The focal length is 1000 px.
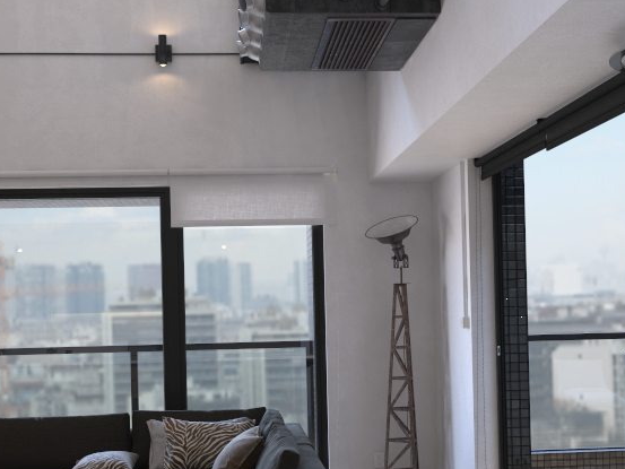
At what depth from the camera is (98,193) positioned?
20.7 ft

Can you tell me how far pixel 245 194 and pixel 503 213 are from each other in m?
1.70

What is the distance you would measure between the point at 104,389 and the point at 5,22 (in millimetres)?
2348

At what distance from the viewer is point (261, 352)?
6323 mm

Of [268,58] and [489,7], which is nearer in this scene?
[489,7]

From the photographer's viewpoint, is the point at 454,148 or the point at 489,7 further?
the point at 454,148

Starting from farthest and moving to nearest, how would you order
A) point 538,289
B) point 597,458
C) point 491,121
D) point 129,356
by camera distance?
point 538,289
point 597,458
point 129,356
point 491,121

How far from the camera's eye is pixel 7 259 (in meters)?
6.24

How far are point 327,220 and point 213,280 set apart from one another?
0.81 metres

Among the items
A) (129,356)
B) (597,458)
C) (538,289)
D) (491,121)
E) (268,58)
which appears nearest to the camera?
(491,121)

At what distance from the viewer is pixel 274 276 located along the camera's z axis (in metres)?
6.36

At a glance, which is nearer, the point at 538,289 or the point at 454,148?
the point at 454,148

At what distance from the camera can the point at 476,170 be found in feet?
17.8

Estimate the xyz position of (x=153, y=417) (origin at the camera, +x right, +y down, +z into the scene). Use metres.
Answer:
(-0.91, 1.05, 5.69)

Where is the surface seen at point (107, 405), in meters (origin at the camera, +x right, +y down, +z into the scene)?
(-1.28, 1.07, 6.22)

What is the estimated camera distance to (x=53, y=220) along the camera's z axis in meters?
6.28

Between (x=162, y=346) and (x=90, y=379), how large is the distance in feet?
1.59

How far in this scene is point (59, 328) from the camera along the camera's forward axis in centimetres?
623

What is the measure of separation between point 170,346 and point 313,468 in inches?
88.0

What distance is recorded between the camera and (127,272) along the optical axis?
20.6 feet

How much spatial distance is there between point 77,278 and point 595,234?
38.3m

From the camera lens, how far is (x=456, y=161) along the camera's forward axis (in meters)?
5.50

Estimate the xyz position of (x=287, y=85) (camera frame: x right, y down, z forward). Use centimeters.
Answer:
(-16, -93, 638)
